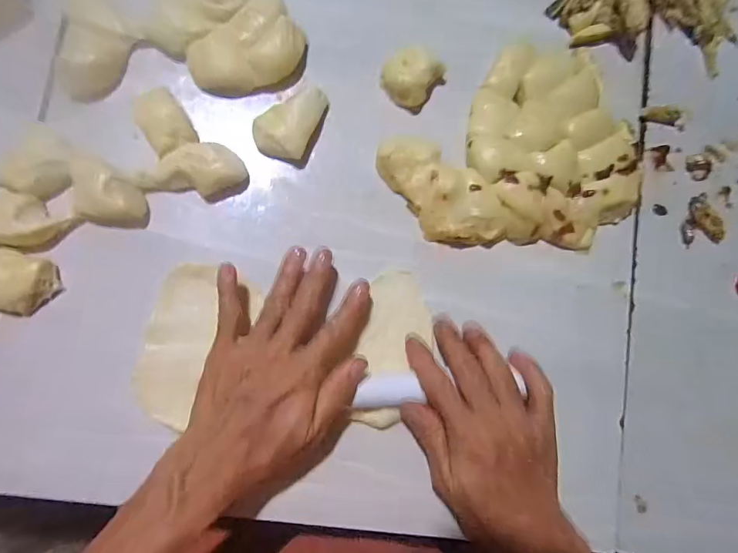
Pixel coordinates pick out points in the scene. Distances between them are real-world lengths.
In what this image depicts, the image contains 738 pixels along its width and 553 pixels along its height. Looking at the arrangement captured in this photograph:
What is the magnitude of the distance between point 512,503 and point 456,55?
0.467 m

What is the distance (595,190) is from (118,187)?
374mm

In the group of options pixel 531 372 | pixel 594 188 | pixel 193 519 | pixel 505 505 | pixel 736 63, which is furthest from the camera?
pixel 736 63

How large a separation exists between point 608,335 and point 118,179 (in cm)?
41.4

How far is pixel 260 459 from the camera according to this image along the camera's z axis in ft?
0.884

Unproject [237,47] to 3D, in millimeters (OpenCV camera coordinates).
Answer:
(-104, -181, 337)

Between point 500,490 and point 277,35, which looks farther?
point 277,35

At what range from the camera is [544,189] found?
1.137ft

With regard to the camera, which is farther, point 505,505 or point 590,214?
point 590,214

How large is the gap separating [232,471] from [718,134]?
0.489 m

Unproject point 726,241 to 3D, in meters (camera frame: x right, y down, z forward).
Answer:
(0.316, -0.031, 0.387)

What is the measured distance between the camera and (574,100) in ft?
1.206

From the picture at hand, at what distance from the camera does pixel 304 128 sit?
0.344m

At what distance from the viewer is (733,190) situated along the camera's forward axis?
0.396m

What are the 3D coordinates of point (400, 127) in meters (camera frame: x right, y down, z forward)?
(0.040, -0.190, 0.548)

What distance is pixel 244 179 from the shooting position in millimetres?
342

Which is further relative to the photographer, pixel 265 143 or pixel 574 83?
pixel 574 83

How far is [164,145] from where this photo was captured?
0.326 m

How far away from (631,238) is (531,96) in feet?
0.494

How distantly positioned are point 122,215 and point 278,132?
133mm

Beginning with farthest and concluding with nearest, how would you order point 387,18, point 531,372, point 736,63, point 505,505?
point 387,18 → point 736,63 → point 531,372 → point 505,505

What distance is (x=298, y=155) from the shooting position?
34.6cm

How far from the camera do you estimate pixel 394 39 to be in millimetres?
505
